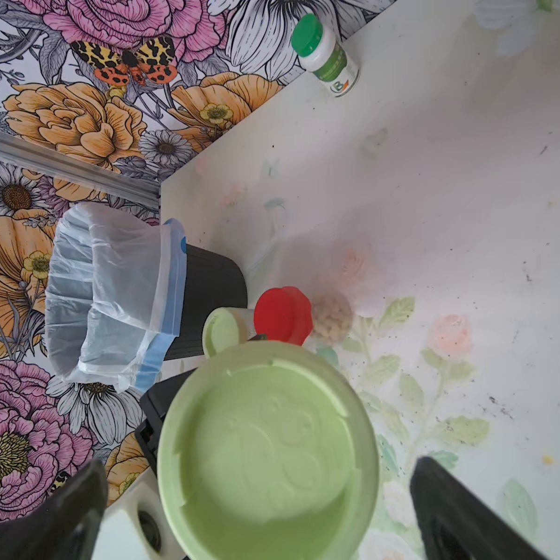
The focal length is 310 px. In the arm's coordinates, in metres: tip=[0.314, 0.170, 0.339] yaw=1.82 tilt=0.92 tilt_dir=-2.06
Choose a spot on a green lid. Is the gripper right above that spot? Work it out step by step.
Green lid: at (268, 458)
Going straight down, the gripper lands at: (298, 454)
Error right in the picture ≈ -0.009 m
Error up in the picture ≈ -0.003 m
Picture right, in the arm's axes = (cos(yaw), sin(yaw)) = (cos(1.82), sin(1.82)) = (-0.247, 0.969)
Picture up, in the arm's axes = (-sin(yaw), cos(yaw)) = (-0.969, -0.247)
Move = error right * picture right + error up * picture up = -0.009 * (-0.247, 0.969) + (-0.003) * (-0.969, -0.247) = (0.005, -0.008) m
Goal = tip + move = (0.314, 0.170) + (0.005, -0.008) = (0.319, 0.162) m
Length of the move = sqrt(0.005^2 + (-0.008)^2) = 0.009 m
Lined up (within 0.02 m)? 0.009 < 0.02, so yes
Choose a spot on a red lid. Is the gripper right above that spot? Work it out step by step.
Red lid: at (283, 321)
Going straight down, the gripper lands at: (298, 454)
Error right in the picture ≈ -0.161 m
Error up in the picture ≈ 0.046 m
Picture right, in the arm's axes = (cos(yaw), sin(yaw)) = (cos(1.82), sin(1.82)) = (-0.247, 0.969)
Picture up, in the arm's axes = (-sin(yaw), cos(yaw)) = (-0.969, -0.247)
Move = error right * picture right + error up * picture up = -0.161 * (-0.247, 0.969) + 0.046 * (-0.969, -0.247) = (-0.005, -0.167) m
Goal = tip + move = (0.314, 0.170) + (-0.005, -0.167) = (0.309, 0.003) m
Length of the move = sqrt((-0.005)^2 + (-0.167)^2) = 0.167 m
Lined up (within 0.02 m)? 0.167 >= 0.02, so no
